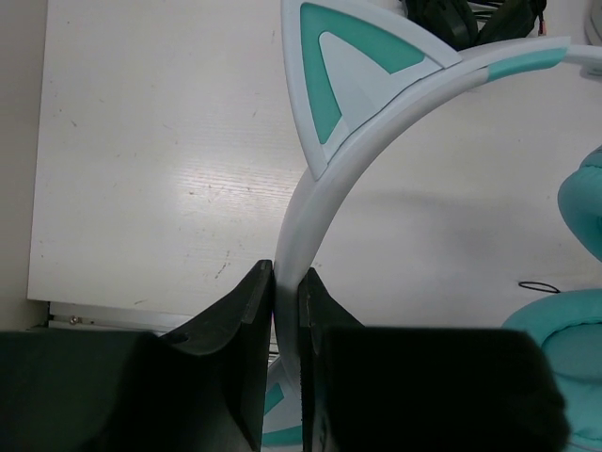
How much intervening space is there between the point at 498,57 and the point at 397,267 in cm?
39.1

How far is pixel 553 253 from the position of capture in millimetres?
470

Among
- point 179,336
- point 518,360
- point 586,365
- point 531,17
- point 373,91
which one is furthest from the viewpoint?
point 531,17

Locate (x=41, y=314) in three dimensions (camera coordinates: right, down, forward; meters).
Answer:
(-0.360, 0.119, 0.507)

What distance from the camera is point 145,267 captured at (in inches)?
19.14

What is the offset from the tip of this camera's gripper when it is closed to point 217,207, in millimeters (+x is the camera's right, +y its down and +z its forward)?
(-102, -45, 332)

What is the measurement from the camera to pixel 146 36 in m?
0.48

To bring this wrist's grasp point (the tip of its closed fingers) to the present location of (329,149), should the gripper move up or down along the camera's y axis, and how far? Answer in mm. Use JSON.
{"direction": "up", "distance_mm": 41}

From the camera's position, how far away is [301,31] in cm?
10.7

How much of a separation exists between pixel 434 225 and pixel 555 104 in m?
0.22

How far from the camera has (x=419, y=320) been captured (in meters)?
0.48

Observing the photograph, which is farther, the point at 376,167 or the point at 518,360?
the point at 376,167

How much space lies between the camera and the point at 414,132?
0.47 m

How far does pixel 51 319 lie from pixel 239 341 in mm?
561

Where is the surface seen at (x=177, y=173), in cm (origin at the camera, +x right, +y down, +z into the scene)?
(-16.2, -7.3, 48.2)

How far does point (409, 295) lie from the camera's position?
0.48 m

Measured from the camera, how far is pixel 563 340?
16.7cm

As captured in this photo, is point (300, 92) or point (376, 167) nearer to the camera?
point (300, 92)

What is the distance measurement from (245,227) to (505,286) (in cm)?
34.5

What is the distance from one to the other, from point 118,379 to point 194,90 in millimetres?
502

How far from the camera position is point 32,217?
490 millimetres

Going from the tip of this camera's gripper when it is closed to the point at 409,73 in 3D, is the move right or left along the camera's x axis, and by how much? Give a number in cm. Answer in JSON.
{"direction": "right", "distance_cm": 3.8}

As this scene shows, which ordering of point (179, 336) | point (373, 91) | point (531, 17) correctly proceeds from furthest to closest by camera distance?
1. point (531, 17)
2. point (373, 91)
3. point (179, 336)

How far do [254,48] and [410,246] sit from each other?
326 mm

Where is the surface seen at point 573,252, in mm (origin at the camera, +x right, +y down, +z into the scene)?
(349, 30, 469)

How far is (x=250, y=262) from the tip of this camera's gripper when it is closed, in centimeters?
33.9

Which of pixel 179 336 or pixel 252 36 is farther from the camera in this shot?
pixel 252 36
